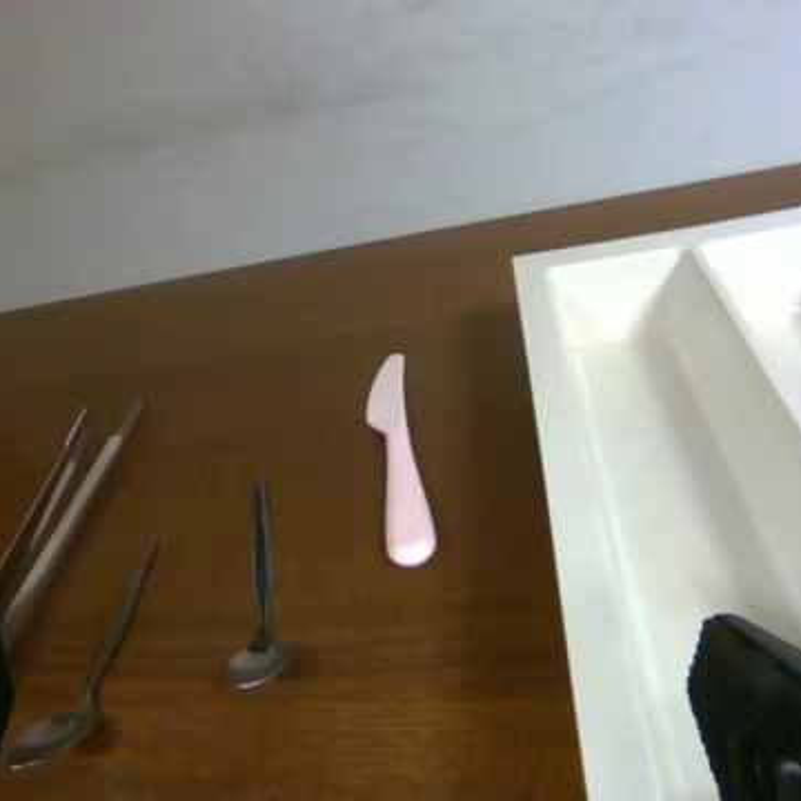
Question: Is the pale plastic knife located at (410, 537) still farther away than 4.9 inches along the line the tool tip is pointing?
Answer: Yes.

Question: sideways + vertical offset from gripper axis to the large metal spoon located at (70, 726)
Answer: Depth aside, aligning with the large metal spoon located at (70, 726) needs a move of 4.4 inches left and 6.6 inches down.

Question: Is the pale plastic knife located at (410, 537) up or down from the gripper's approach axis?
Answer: In the gripper frame, pointing straight at the pale plastic knife located at (410, 537) requires the gripper to move down.

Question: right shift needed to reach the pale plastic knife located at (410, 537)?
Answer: Yes.

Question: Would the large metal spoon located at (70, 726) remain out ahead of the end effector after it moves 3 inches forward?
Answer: Yes.

